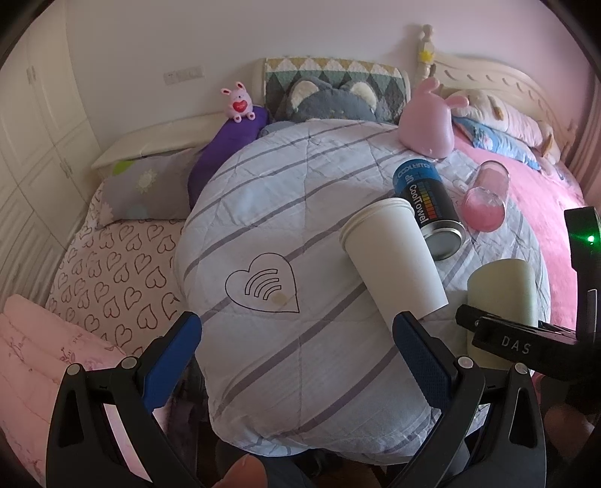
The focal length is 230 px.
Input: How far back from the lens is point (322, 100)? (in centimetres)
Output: Maybe 78.7 cm.
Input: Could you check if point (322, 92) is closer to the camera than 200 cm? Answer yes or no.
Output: yes
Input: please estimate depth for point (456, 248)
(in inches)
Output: Around 7.6 in.
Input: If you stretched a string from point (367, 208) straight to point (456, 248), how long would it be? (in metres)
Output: About 0.115 m.
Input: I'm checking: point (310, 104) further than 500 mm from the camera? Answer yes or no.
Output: yes
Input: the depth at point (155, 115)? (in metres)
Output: The camera is 1.123 m from point (155, 115).
